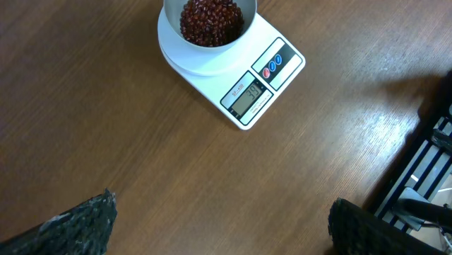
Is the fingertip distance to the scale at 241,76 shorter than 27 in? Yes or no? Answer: yes
